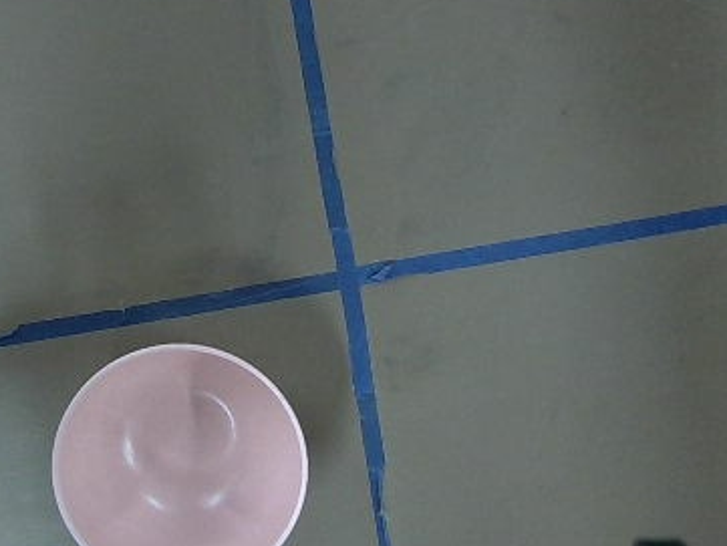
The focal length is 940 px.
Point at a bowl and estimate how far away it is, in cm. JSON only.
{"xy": [180, 454], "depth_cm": 49.3}
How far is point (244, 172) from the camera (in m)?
0.48
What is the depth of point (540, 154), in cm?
48.0
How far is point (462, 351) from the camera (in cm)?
48.7
